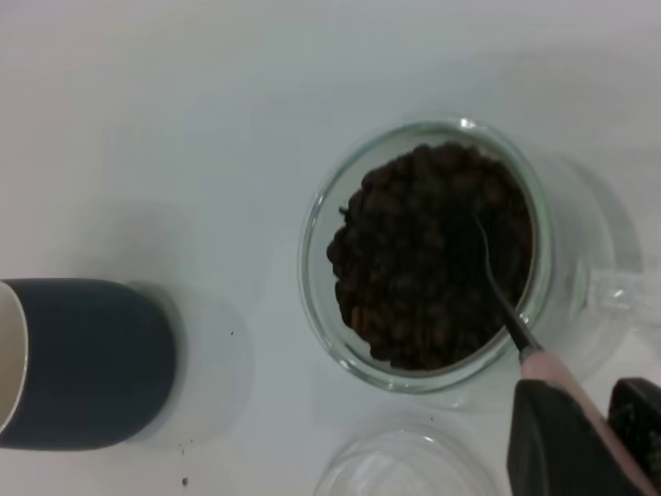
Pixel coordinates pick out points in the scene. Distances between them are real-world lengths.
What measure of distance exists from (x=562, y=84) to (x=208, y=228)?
20.0cm

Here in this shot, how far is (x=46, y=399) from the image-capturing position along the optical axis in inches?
11.71

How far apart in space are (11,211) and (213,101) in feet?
0.69

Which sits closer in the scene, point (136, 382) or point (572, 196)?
point (572, 196)

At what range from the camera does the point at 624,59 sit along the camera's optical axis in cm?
25.0

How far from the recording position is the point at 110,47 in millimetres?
447

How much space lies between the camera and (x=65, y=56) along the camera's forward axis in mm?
477

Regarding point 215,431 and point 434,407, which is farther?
point 215,431

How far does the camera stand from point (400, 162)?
0.22 metres

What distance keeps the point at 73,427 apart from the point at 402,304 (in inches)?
7.67

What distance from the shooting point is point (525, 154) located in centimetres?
26.6

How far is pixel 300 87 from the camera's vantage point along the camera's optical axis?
34.2 cm

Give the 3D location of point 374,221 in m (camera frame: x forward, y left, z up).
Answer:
(0.219, -0.015, 0.009)

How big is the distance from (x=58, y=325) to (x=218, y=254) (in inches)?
3.55

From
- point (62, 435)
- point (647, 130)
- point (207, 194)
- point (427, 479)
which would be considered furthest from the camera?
point (207, 194)

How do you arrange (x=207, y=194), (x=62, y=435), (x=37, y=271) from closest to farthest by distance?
1. (x=62, y=435)
2. (x=207, y=194)
3. (x=37, y=271)

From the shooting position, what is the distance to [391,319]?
21.2cm

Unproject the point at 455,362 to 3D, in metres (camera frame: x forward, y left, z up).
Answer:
(0.202, -0.039, -0.036)

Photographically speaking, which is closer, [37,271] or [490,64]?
[490,64]

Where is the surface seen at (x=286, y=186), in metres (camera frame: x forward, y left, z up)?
(0.338, 0.023, 0.032)

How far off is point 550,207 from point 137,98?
0.917 feet

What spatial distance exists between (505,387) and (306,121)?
0.17 meters

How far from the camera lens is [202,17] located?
39.6 cm
